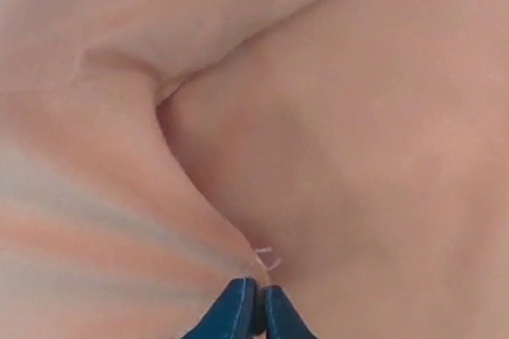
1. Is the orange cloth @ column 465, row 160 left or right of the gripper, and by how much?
For the orange cloth @ column 465, row 160: 0.060 meters right.
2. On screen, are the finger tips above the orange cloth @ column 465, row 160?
No.
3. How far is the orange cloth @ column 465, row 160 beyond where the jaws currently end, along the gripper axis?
0.040 meters along the approach axis.
